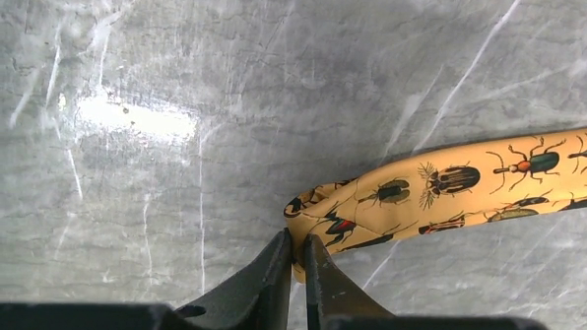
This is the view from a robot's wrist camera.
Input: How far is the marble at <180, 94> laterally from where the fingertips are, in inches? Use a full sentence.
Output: Measured left/right from the fingertips, the marble at <180, 94> sits 1.7 in to the left.
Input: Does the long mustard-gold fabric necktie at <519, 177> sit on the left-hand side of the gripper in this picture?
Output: no
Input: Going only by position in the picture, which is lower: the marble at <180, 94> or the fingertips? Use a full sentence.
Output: In the picture, the fingertips appear lower than the marble at <180, 94>.
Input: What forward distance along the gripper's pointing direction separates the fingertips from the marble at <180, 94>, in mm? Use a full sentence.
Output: Projected onto the approach axis, the distance from the fingertips to the marble at <180, 94> comes to 36 mm.
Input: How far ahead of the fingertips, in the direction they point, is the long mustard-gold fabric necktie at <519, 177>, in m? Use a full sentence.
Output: The gripper's remaining advance to be level with the long mustard-gold fabric necktie at <519, 177> is 0.031 m.
